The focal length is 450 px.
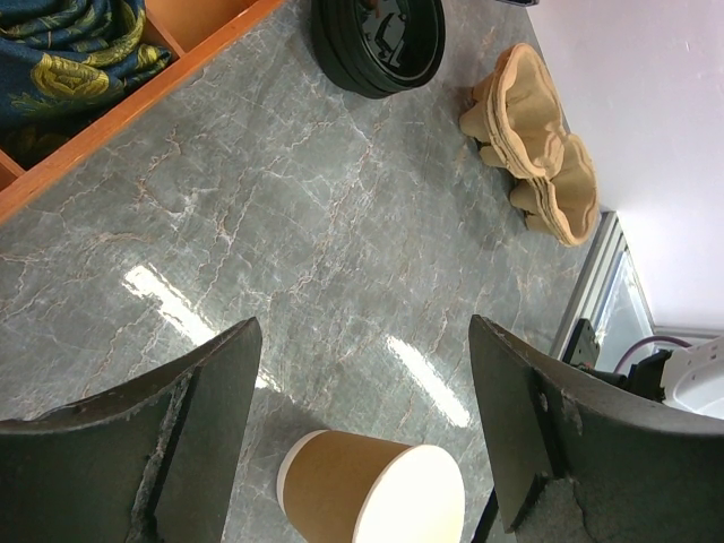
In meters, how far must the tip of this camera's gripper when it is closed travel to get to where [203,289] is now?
0.139

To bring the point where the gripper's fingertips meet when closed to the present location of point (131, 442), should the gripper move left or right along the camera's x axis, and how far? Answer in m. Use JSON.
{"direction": "left", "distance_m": 0.035}

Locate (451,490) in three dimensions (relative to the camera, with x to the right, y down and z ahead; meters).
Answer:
(0.049, 0.127, 0.257)

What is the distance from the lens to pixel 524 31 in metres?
0.512

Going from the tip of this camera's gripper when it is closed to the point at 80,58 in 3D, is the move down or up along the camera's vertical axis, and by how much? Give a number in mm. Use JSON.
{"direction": "up", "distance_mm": 98}

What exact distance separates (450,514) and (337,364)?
119 millimetres

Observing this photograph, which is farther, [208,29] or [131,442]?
[208,29]

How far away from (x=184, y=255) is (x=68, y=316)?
0.206ft

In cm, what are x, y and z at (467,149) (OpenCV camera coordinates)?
(9.6, -12.0, 43.0)

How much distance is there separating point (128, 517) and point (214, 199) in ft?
0.694

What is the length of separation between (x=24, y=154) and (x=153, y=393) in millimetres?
160

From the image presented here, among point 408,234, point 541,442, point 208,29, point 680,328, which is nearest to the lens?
point 541,442

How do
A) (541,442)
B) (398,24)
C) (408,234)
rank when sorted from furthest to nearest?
1. (408,234)
2. (398,24)
3. (541,442)

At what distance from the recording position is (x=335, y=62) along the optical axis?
0.971 ft

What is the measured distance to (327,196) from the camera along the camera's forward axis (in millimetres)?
314

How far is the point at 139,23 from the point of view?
176 millimetres

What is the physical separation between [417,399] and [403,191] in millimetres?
176

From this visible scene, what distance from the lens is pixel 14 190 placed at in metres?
0.157

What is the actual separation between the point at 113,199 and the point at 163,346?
8.0 centimetres

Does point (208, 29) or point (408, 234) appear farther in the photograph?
point (408, 234)

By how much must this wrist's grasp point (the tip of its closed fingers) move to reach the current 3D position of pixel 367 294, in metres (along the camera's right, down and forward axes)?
(0.000, -0.002, 0.188)

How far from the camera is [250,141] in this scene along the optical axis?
0.896 ft

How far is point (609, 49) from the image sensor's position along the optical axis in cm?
53.5

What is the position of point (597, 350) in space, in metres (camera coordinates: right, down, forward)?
(0.323, 0.109, 0.622)

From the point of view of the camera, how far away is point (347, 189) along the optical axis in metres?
0.326

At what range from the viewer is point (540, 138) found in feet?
1.413
